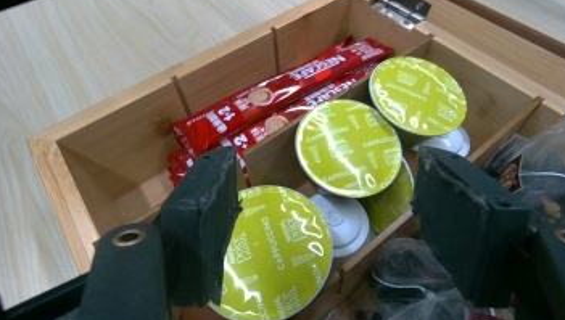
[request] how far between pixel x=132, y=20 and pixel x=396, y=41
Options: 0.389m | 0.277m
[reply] 0.277m
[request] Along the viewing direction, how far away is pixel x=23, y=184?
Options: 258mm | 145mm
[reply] 258mm
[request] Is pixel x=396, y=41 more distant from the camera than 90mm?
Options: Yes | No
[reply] Yes
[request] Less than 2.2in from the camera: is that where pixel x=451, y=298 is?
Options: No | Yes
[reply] No
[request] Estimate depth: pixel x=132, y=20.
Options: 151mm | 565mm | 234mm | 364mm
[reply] 364mm
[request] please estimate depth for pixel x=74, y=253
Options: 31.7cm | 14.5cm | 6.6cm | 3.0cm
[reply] 14.5cm
